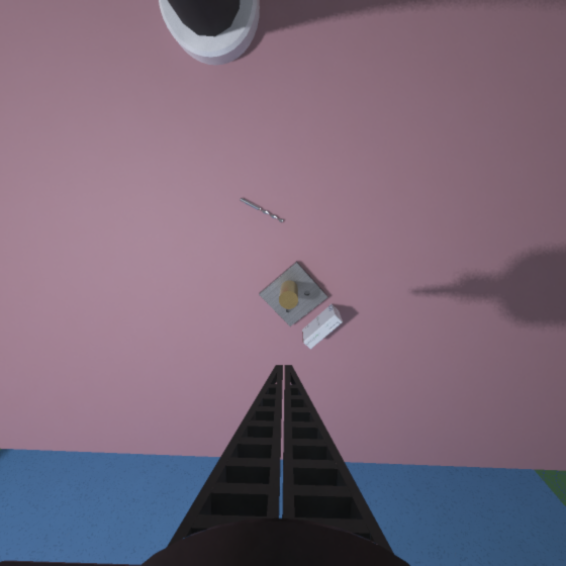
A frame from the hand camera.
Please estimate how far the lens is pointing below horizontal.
Approx. 71 deg
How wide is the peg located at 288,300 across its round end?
Approx. 2.2 cm
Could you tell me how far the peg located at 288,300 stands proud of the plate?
Approx. 3.7 cm
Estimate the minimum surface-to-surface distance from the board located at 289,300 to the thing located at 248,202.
Approx. 5.0 cm
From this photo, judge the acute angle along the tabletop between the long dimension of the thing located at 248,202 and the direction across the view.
Approx. 27 deg
